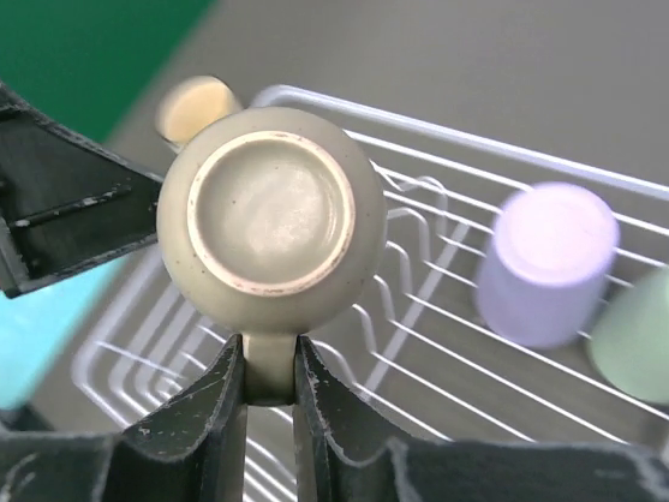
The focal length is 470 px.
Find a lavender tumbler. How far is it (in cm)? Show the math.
Pixel: (549, 266)
Opposite edges: (487, 244), (606, 284)
Size in pixels = sqrt((606 - 487)**2 + (284 - 244)**2) = 126 px
Physical size ~ 6.8 cm
Distance from the camera = focal length * physical size / size in pixels = 470 * 6.8 / 126 = 25.4 cm
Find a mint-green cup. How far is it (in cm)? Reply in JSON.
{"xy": [635, 338], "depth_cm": 27.5}
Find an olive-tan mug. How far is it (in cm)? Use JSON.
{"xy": [273, 219], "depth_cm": 11.4}
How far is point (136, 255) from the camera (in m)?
0.562
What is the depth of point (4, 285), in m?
0.165
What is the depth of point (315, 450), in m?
0.065
